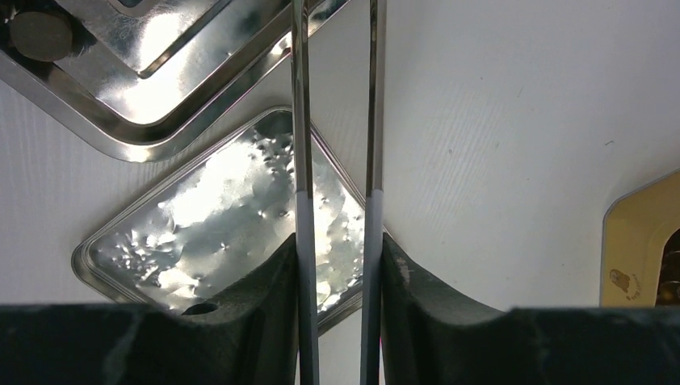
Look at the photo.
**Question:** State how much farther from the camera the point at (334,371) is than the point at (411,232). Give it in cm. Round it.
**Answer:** 5 cm

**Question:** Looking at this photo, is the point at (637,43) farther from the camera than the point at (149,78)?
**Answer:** yes

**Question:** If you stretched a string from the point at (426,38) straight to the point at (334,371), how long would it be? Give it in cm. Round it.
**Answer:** 31 cm

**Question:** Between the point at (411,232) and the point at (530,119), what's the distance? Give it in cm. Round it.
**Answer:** 13 cm

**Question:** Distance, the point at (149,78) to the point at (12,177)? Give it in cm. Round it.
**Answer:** 10 cm

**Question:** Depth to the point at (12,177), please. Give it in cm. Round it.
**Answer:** 20 cm

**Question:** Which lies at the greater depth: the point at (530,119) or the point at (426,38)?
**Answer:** the point at (530,119)

